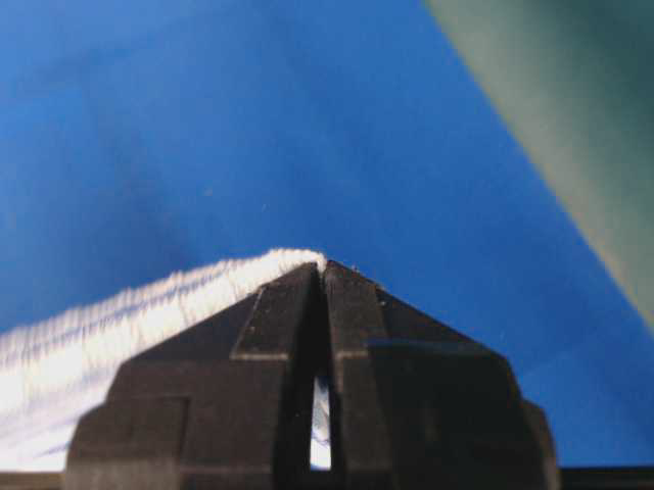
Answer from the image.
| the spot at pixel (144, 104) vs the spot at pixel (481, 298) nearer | the spot at pixel (481, 298) |
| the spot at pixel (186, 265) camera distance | 33 centimeters |
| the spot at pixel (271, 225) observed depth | 33 centimeters |
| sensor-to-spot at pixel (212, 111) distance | 37 centimeters |
